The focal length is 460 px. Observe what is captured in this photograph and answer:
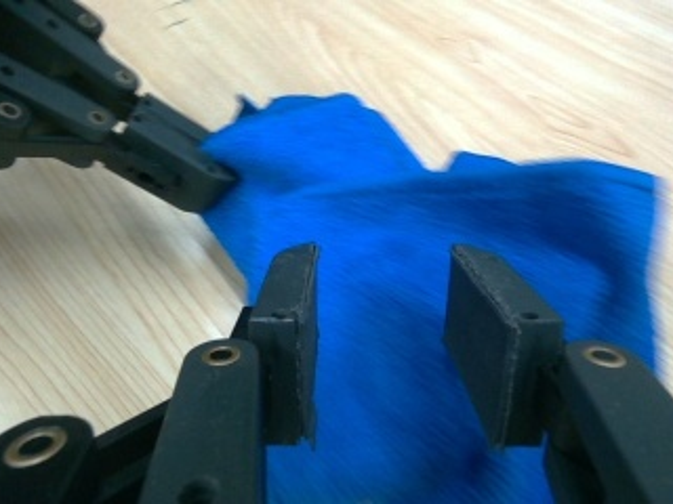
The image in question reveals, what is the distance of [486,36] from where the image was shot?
0.280 meters

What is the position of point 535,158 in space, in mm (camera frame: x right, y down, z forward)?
(99, -46, 224)

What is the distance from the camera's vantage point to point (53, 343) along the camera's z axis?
17.2cm

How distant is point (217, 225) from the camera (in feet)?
0.577

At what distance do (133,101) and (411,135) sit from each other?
0.132 meters

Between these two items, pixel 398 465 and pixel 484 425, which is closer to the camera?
pixel 484 425

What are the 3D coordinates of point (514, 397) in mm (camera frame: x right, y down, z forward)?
(29, 24, 75)

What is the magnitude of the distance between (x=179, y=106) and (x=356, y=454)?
0.643ft

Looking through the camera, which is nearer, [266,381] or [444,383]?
[266,381]

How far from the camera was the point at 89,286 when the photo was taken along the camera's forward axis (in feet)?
0.606

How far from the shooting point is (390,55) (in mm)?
269

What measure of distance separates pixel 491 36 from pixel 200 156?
21.2 cm

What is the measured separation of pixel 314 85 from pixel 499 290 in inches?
8.01

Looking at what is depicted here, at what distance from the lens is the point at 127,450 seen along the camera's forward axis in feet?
0.208

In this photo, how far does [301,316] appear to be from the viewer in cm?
7.6

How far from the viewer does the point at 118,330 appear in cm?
17.5

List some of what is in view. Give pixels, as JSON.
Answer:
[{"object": "cloth", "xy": [486, 221]}]

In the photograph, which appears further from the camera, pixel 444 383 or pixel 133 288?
pixel 133 288
